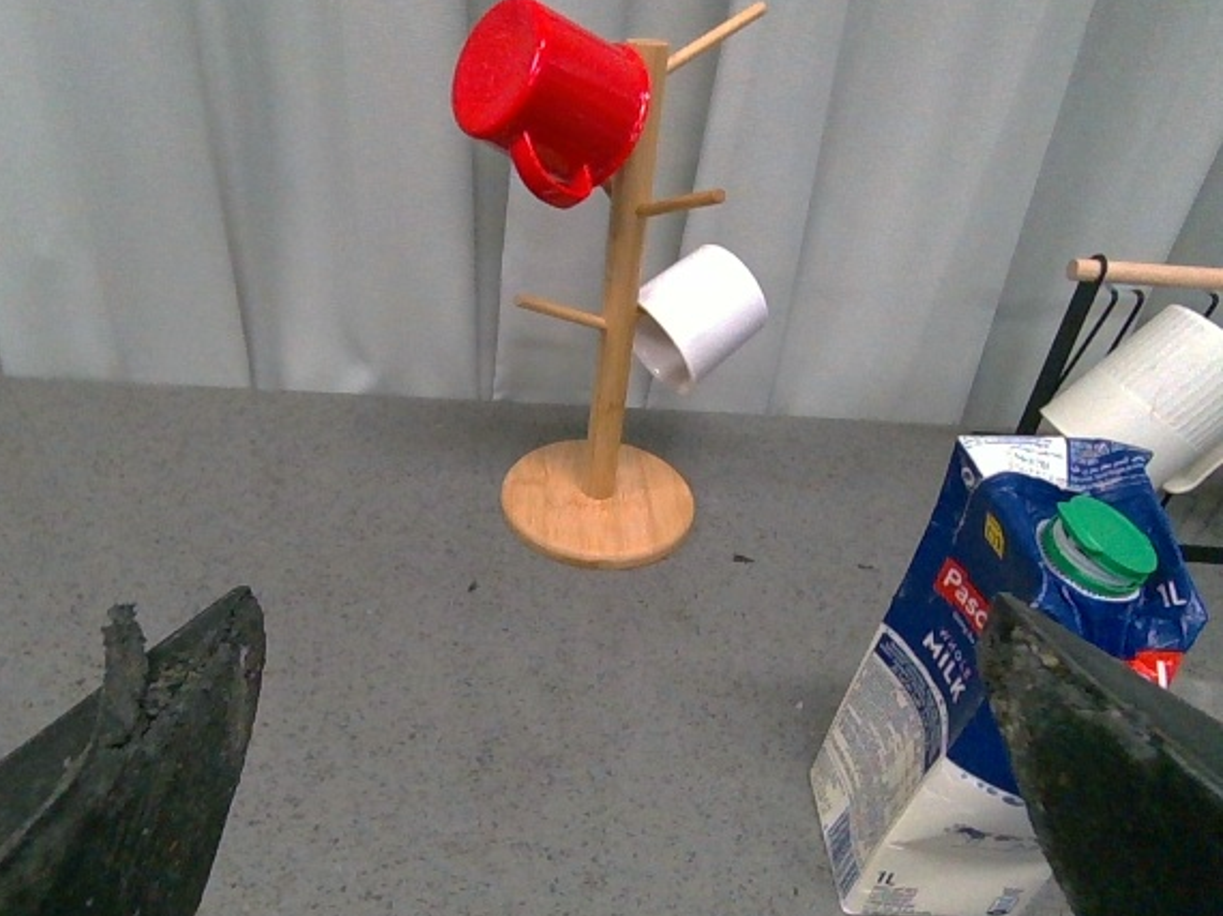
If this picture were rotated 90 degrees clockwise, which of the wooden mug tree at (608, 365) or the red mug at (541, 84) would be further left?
the wooden mug tree
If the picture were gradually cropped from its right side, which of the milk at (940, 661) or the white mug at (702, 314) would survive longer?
the white mug
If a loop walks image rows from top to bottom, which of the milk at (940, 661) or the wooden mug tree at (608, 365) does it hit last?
the milk
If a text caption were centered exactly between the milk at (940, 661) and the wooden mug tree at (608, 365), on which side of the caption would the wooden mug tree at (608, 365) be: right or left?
left
